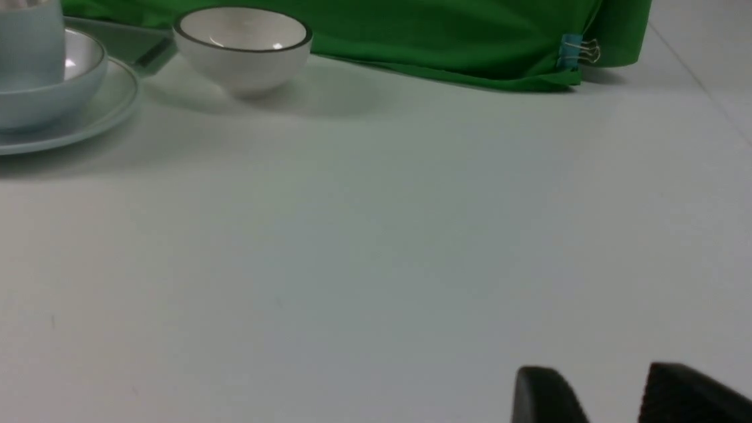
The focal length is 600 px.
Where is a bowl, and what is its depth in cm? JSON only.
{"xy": [253, 32], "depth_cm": 55.3}
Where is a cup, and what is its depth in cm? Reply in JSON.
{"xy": [4, 34], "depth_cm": 38.0}
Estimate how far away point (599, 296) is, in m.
0.366
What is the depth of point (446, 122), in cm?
54.4
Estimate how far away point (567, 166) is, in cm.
50.0
